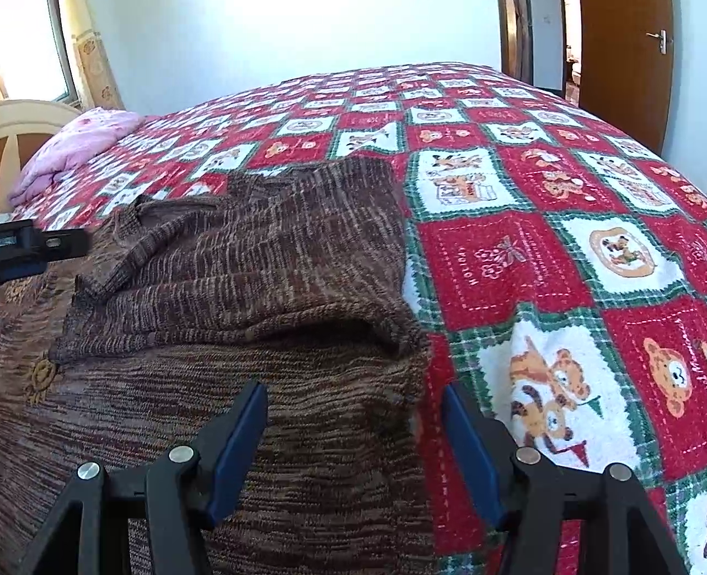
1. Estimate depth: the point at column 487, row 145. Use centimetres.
about 32.6 centimetres
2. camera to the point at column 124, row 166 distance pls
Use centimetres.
about 58.3 centimetres
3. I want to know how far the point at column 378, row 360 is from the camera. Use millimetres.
about 136 millimetres
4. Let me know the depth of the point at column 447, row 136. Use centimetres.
about 36.2 centimetres
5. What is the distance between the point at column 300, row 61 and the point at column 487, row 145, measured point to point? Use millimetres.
about 1855 millimetres
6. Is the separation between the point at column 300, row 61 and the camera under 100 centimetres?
no
